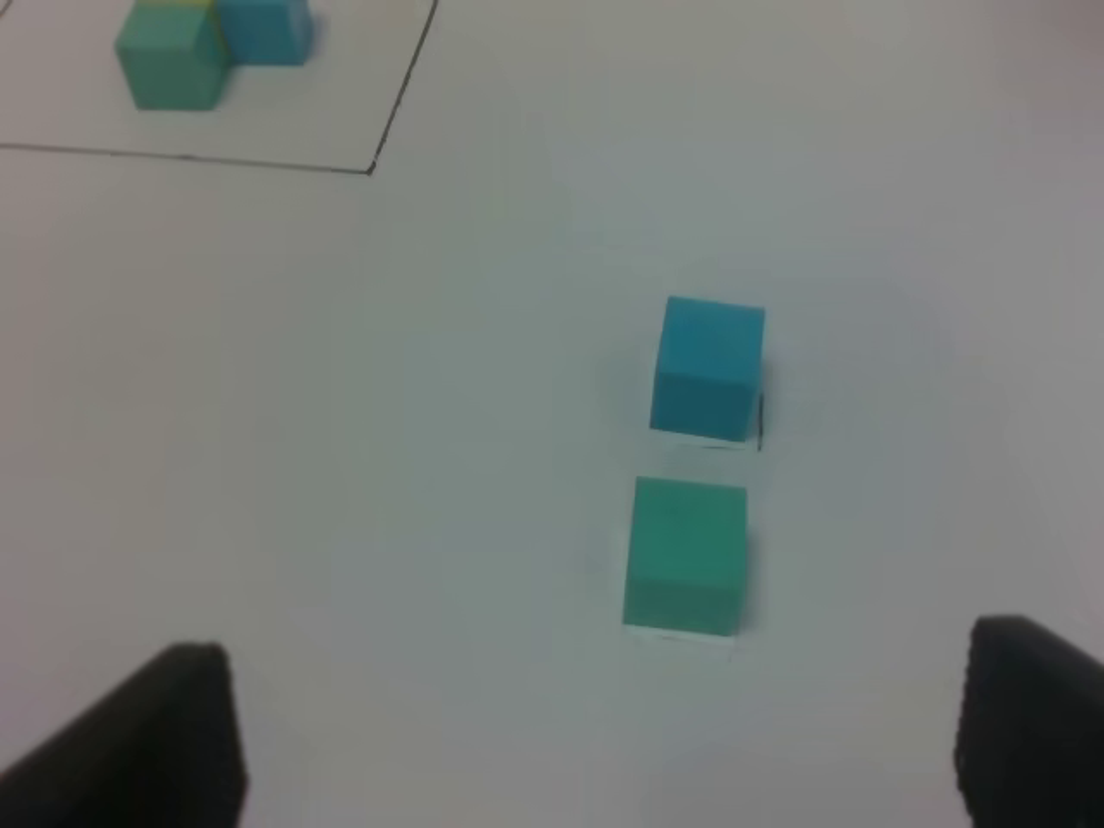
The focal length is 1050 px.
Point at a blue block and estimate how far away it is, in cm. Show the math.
Location: (709, 366)
Opposite edges: (701, 435), (719, 304)
Span in pixels = √((719 - 701)² + (435 - 304)²) = 132 px
True span ≈ 5.4 cm
Distance from the camera = focal length × true span / span in pixels = 1050 × 5.4 / 132 = 43.0 cm
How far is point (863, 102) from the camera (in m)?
0.580
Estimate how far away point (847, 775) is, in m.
0.352
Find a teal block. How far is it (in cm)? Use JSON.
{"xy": [689, 552], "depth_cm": 36.1}
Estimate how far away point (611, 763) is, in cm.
35.3
